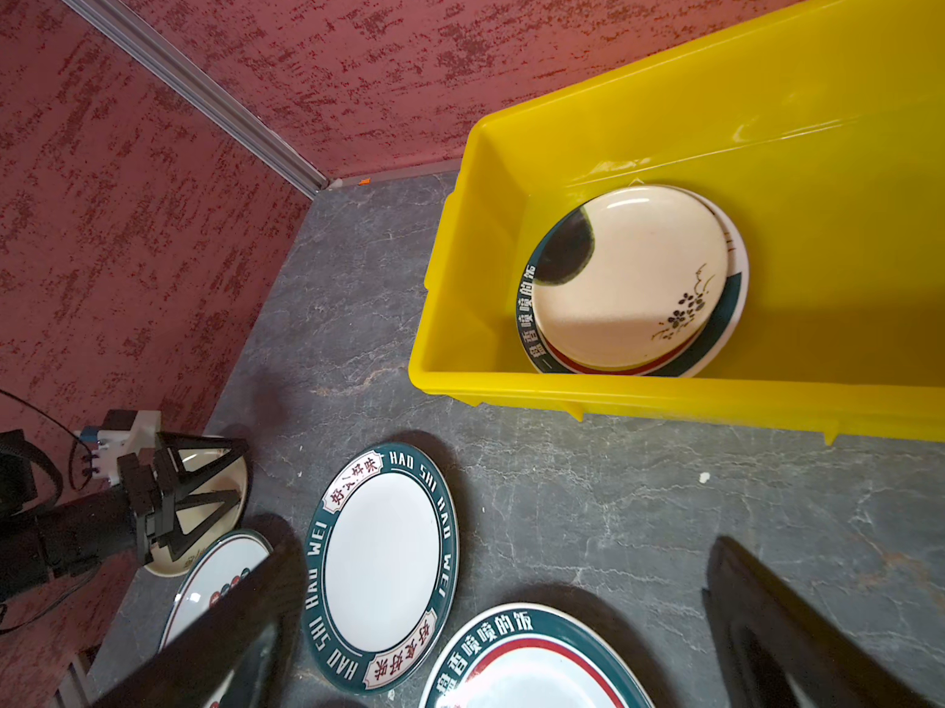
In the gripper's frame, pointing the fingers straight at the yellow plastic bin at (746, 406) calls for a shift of 113 millimeters right and 25 millimeters down.
